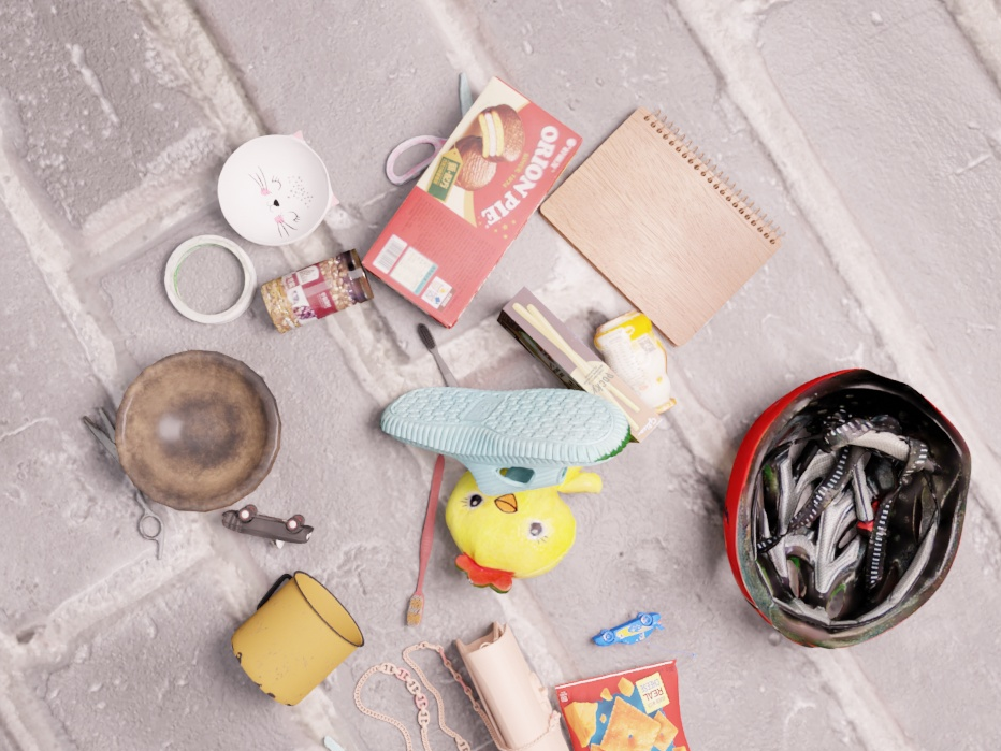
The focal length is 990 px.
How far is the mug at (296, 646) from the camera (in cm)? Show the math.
Endpoints: (248, 678), (336, 597)
True size: about 12.0 cm
Size in pixels = sqrt((336 - 248)^2 + (678 - 597)^2) = 120 px
Distance from the camera = focal length * true size / size in pixels = 990 * 12.0 / 120 = 99.0 cm
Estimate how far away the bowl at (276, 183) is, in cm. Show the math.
Endpoints: (217, 198), (335, 199)
True size: about 12.3 cm
Size in pixels = sqrt((335 - 217)^2 + (199 - 198)^2) = 118 px
Distance from the camera = focal length * true size / size in pixels = 990 * 12.3 / 118 = 103.2 cm
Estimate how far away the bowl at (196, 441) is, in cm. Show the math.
Endpoints: (114, 431), (281, 431)
True size: about 16.9 cm
Size in pixels = 281 - 114 = 167 px
Distance from the camera = focal length * true size / size in pixels = 990 * 16.9 / 167 = 100.2 cm
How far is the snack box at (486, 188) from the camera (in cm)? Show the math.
Endpoints: (539, 106), (403, 298)
True size: about 24.1 cm
Size in pixels = sqrt((539 - 403)^2 + (298 - 106)^2) = 235 px
Distance from the camera = focal length * true size / size in pixels = 990 * 24.1 / 235 = 101.5 cm
